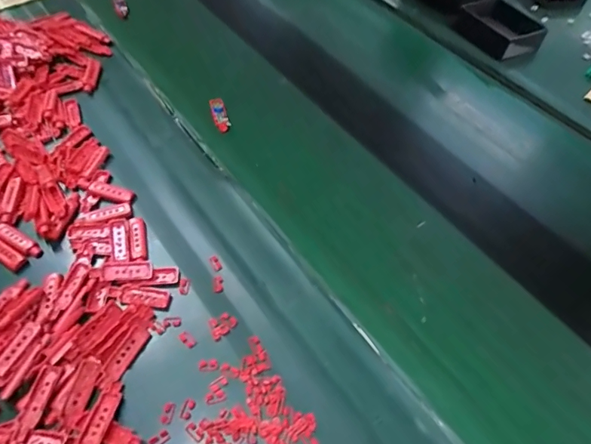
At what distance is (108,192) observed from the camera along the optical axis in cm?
45.2

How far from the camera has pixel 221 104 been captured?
538mm

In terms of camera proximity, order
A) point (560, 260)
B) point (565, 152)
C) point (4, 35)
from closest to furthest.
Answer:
point (4, 35) → point (565, 152) → point (560, 260)

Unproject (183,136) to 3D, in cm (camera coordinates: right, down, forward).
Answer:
(-12.8, -9.8, 50.0)

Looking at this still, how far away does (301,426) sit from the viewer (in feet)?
1.08

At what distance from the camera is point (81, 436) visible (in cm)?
31.6

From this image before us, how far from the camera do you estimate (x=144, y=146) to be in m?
0.50

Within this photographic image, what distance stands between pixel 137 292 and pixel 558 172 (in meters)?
0.78

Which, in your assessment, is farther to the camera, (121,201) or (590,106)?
(590,106)

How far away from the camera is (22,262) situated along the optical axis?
0.41 metres

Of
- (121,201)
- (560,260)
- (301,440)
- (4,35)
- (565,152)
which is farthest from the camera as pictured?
(560,260)

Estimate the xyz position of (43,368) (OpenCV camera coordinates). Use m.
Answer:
(-0.198, 0.115, 0.345)

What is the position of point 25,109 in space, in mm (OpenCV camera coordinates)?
(-319, -132, 517)

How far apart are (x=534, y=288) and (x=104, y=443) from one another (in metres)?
1.03

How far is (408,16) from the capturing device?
29.43 inches

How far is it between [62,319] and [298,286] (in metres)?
0.20

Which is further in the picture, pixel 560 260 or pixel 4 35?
pixel 560 260

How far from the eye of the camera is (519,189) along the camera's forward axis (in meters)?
0.90

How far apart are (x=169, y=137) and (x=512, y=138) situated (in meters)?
0.66

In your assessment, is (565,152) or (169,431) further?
(565,152)

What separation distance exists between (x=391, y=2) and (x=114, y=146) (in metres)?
0.54

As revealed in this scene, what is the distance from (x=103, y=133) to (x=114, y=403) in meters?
0.31

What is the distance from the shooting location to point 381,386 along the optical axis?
35.4 cm
